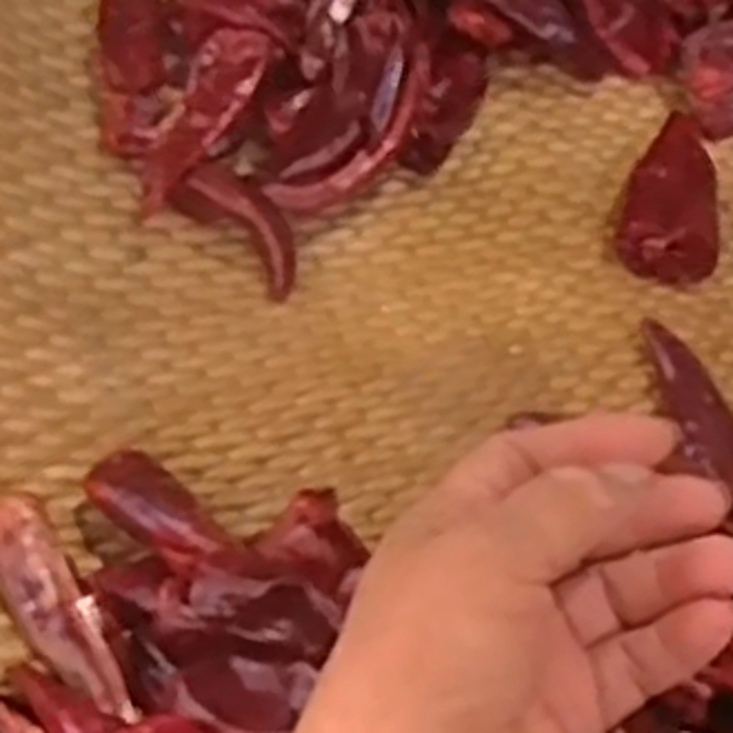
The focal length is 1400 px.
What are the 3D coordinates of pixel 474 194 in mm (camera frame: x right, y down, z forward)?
(43, -69, 563)

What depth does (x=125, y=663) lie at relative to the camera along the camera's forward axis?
0.407m

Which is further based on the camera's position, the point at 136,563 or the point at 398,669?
the point at 136,563

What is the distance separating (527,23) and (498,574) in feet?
1.106

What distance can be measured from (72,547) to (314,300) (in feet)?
0.459

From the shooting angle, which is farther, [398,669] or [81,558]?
[81,558]

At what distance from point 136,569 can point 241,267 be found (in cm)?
14.0

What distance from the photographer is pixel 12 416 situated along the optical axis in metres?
0.469

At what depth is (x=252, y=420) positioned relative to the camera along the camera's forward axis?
1.608 feet

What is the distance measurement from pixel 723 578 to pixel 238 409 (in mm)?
209

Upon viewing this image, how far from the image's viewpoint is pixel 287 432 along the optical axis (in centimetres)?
48.8

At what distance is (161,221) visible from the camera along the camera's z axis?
0.538 metres

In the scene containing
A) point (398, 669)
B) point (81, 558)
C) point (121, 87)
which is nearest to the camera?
point (398, 669)

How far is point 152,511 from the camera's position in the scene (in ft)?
1.379

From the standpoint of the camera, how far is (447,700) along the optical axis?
0.278m

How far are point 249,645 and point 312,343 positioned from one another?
15.6 centimetres

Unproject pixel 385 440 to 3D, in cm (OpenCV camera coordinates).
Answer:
(0.7, 2.6, 48.8)

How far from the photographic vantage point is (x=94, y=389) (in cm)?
49.0

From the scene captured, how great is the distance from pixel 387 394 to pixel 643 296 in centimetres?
10.9

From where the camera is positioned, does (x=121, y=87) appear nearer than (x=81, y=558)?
No

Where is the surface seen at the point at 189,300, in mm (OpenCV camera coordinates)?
(-66, -24, 526)

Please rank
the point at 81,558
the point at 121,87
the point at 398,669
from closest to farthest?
the point at 398,669 → the point at 81,558 → the point at 121,87

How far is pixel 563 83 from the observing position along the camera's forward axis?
0.598 metres
